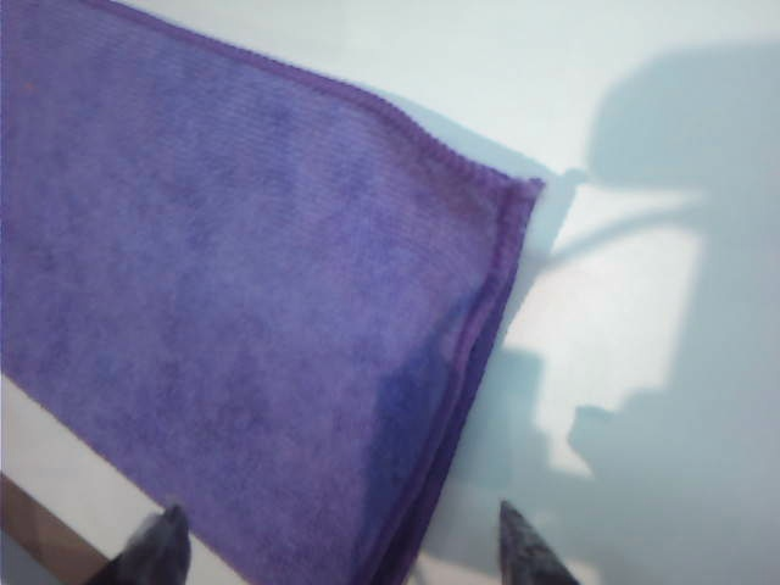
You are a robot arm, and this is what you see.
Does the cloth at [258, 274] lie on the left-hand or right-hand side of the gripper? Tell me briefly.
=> Left, as far as I can tell.
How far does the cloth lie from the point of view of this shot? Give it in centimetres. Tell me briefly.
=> Approximately 16.8cm.
